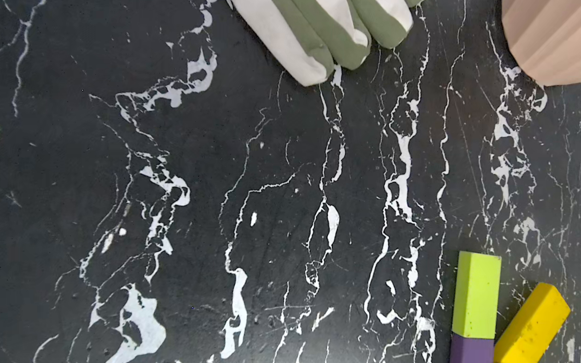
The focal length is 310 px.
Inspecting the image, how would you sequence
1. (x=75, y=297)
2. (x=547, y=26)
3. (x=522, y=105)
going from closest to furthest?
(x=75, y=297) → (x=547, y=26) → (x=522, y=105)

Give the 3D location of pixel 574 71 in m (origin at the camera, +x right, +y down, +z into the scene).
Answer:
(0.225, -0.082, 0.220)

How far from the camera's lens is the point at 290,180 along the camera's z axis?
21.5cm

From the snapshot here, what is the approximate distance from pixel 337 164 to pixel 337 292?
0.086 m

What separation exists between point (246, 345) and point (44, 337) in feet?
0.349

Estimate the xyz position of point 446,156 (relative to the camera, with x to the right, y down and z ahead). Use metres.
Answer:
(0.127, -0.019, 0.237)

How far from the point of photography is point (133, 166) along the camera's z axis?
20.1 centimetres

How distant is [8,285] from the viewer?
185 mm

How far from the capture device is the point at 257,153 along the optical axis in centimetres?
21.4

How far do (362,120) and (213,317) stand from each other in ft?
0.528

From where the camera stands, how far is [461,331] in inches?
8.26

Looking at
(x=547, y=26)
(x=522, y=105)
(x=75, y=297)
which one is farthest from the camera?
(x=522, y=105)

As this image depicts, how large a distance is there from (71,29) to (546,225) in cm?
37.6

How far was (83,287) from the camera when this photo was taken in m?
0.190

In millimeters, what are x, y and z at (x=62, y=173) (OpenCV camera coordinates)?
(-124, -3, 195)

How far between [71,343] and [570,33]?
1.208 ft

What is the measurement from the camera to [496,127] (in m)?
0.248

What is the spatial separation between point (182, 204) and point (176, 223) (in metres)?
0.012

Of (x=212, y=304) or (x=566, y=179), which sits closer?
(x=212, y=304)

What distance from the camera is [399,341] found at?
21.4cm

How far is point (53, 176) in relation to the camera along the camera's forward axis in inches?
7.65

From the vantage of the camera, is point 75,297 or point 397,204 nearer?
point 75,297

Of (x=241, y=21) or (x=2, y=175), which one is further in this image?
(x=241, y=21)
